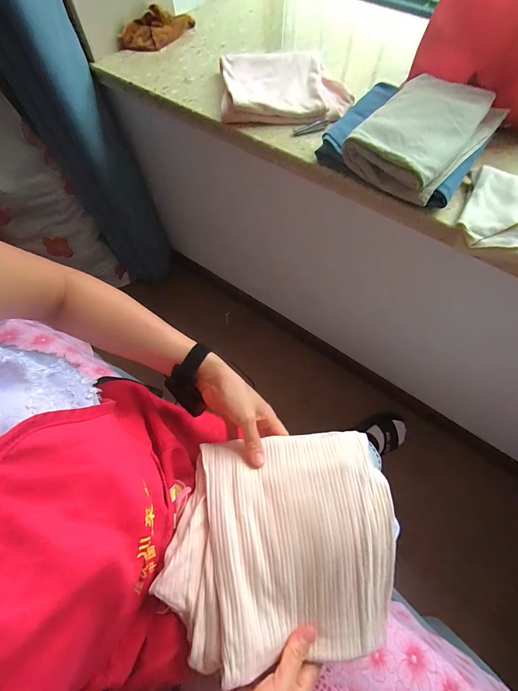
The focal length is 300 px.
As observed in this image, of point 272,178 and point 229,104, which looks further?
point 272,178

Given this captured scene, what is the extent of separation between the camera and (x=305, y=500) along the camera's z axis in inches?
13.72

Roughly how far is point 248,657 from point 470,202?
26.11 inches

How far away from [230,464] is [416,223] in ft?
1.618

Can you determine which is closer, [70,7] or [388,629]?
[388,629]

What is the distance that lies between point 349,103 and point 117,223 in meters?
0.825

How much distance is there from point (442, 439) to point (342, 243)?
30.60 inches

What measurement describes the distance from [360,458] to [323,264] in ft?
2.235

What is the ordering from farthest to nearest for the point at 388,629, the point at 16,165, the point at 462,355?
the point at 462,355 > the point at 16,165 > the point at 388,629

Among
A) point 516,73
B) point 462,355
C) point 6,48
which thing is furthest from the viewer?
point 462,355

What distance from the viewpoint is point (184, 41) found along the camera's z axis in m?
0.721

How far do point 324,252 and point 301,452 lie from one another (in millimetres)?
667

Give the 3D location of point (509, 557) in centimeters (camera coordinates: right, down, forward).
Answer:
(75.5, 63.9, 90.1)

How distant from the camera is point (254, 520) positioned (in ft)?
1.129

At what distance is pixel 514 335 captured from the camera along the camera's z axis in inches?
33.73

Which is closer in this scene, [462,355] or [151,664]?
[151,664]

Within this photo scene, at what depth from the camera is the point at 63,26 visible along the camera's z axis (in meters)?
0.656

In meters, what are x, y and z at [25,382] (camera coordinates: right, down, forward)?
(-0.166, 0.026, 0.212)

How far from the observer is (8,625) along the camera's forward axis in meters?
0.152

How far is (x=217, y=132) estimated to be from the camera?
0.631 metres

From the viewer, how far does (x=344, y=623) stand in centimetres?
32.7

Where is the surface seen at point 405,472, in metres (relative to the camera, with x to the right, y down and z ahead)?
(0.530, 0.459, 1.079)

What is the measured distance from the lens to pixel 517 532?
0.909 m
